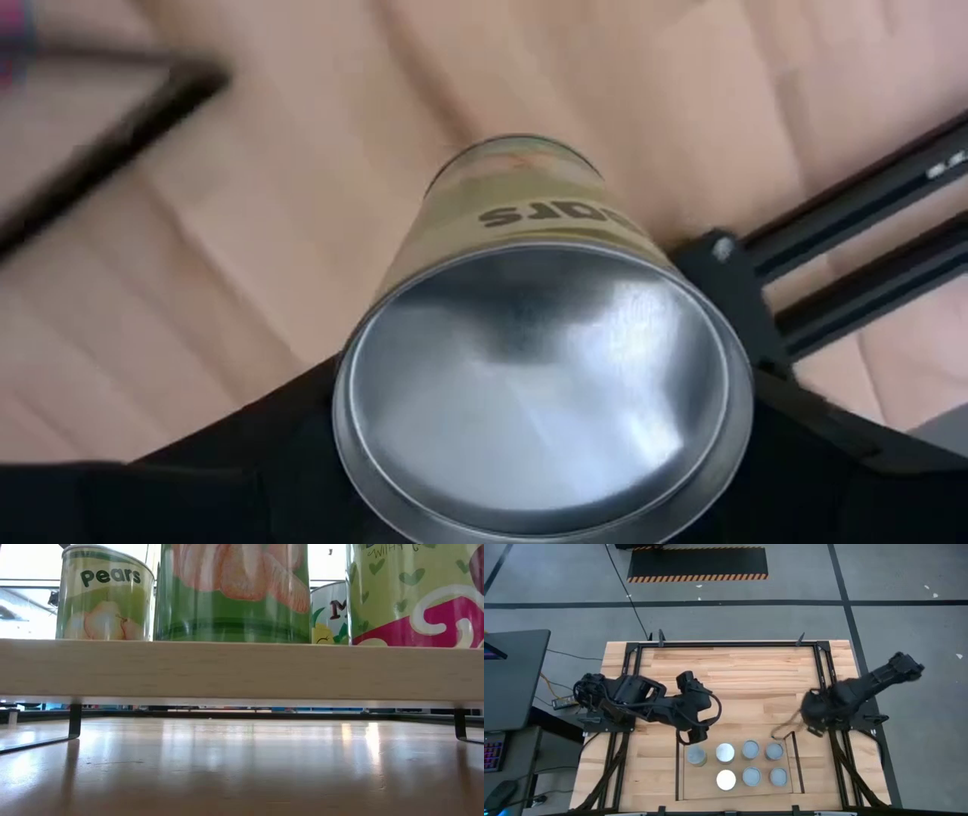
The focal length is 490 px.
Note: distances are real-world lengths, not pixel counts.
the point at (100, 300) / the point at (776, 174) distance	0.360 m
direct distance the can at (540, 355)–the point at (698, 220)	0.223 m
foreground pick, the point at (100, 300) vs the point at (522, 483)	the point at (522, 483)
shallower of the point at (360, 442) and the point at (776, 174)	the point at (360, 442)
lens-to-can at (540, 355) distance	0.077 m
measured depth of the point at (698, 220)	0.267 m
farther from viewpoint the point at (243, 274) vs the point at (471, 511)	the point at (243, 274)
